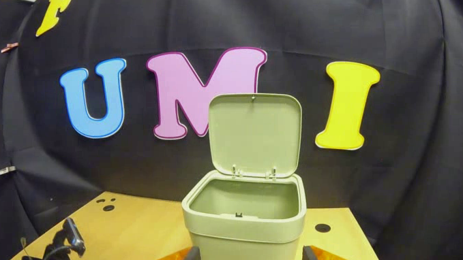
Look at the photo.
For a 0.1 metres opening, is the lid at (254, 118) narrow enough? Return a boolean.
False
